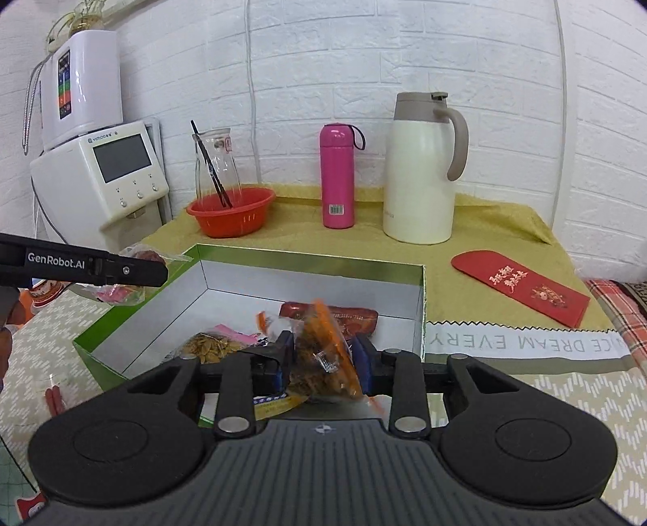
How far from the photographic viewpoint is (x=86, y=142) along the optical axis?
1.580 ft

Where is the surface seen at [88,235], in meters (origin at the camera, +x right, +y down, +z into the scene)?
(-0.590, -0.071, 0.589)

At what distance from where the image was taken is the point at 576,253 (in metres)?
0.52

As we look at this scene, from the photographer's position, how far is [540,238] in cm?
48.8

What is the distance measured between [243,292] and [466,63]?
0.56 m

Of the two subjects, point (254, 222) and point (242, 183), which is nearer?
point (254, 222)

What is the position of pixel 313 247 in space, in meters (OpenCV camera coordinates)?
(-0.016, -0.027, 0.505)

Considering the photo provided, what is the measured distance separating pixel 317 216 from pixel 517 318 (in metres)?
0.44

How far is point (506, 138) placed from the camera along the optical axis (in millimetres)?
479

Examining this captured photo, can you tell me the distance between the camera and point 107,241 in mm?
593

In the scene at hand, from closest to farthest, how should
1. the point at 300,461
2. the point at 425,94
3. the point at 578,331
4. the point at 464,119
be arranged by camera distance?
the point at 300,461, the point at 578,331, the point at 464,119, the point at 425,94

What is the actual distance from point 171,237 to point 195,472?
0.63 m

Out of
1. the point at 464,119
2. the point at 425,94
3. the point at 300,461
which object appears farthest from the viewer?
the point at 425,94

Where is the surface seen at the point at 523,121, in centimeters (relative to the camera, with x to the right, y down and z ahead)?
(39.4, -27.9, 44.9)

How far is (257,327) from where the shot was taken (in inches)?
12.46

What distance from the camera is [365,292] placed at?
317mm

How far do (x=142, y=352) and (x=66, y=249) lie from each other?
214 mm

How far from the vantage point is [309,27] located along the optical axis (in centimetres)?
47.7

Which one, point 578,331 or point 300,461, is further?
point 578,331

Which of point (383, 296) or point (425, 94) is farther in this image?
point (425, 94)

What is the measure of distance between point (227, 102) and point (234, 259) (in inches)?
17.76

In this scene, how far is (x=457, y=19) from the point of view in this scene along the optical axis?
0.39 meters

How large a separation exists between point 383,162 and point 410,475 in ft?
1.96
